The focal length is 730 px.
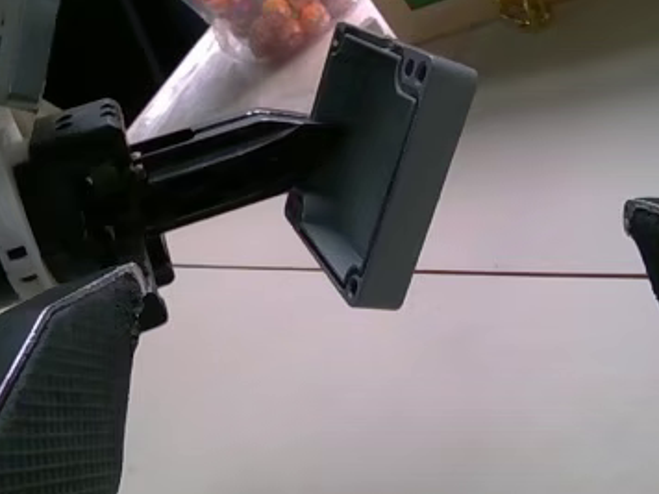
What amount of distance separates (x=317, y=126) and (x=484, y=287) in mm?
102

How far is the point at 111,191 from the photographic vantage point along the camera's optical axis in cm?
20.8

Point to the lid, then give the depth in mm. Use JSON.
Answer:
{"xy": [387, 161], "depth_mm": 188}

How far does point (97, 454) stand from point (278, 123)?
15.3cm

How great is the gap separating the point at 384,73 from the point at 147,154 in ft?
0.260

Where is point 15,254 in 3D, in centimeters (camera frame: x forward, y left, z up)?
(20.4, 8.9, -0.2)

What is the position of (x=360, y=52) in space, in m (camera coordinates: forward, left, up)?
(0.206, -0.009, 0.056)

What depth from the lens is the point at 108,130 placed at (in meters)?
0.204

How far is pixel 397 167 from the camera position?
18.3 centimetres

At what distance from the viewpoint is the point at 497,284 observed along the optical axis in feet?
0.912

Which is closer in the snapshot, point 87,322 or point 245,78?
point 87,322

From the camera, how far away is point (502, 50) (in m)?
0.387

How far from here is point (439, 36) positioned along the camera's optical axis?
0.446 metres

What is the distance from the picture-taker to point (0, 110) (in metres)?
0.190

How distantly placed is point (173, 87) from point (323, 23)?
20.2 centimetres

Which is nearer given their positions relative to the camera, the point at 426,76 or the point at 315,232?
the point at 426,76

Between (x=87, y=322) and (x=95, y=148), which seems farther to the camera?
(x=95, y=148)

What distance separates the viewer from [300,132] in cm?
22.0
